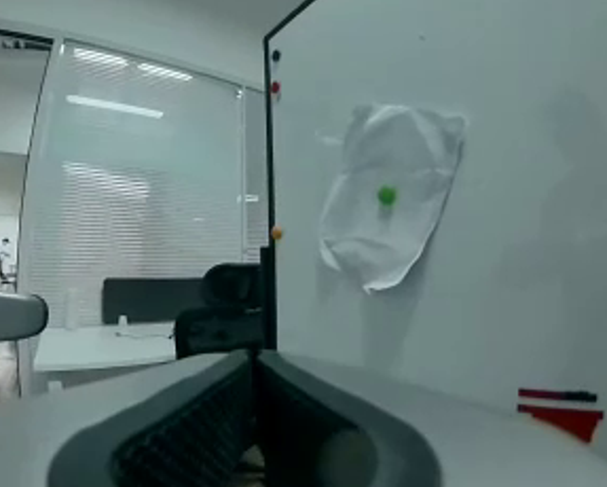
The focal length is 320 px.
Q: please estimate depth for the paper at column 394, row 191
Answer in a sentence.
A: In this image, the depth of the paper at column 394, row 191 is roughly 499mm.
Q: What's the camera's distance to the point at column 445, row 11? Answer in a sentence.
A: The distance between the lens and the point at column 445, row 11 is 410mm.
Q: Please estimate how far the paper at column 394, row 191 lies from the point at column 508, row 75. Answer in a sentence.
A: As the crow flies, the paper at column 394, row 191 to the point at column 508, row 75 is 234mm.
